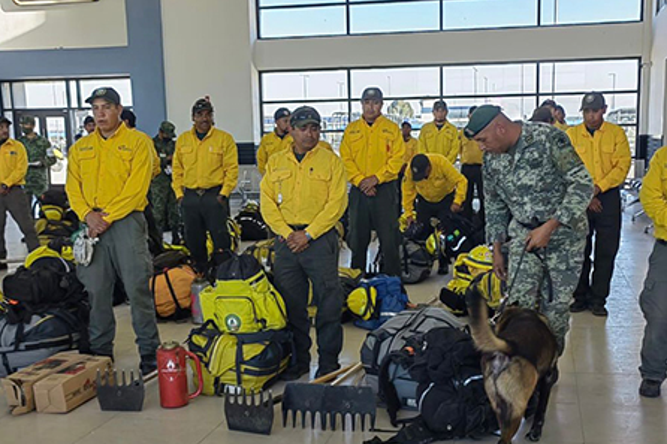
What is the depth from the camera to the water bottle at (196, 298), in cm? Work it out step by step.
Opposite edges: (201, 278), (194, 323)
Real span across the line of sight: about 36.5 cm
Span in the image = sqrt((201 - 194)^2 + (323 - 278)^2) = 46 px
Focal length: about 660 px
Depth = focal length * real span / span in the image = 660 * 36.5 / 46 = 523.7 cm
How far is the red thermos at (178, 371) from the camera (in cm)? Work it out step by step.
Opposite edges: (174, 342), (174, 409)
Real span across the line of sight: about 36.0 cm
Span in the image = 409 - 342 = 67 px
Depth = focal length * real span / span in the image = 660 * 36.0 / 67 = 354.6 cm
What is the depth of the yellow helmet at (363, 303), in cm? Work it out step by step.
Opposite edges: (364, 286), (364, 320)
Real span across the line of sight: about 25.9 cm
Span in the image = 320 - 286 = 34 px
Depth = focal length * real span / span in the image = 660 * 25.9 / 34 = 502.8 cm
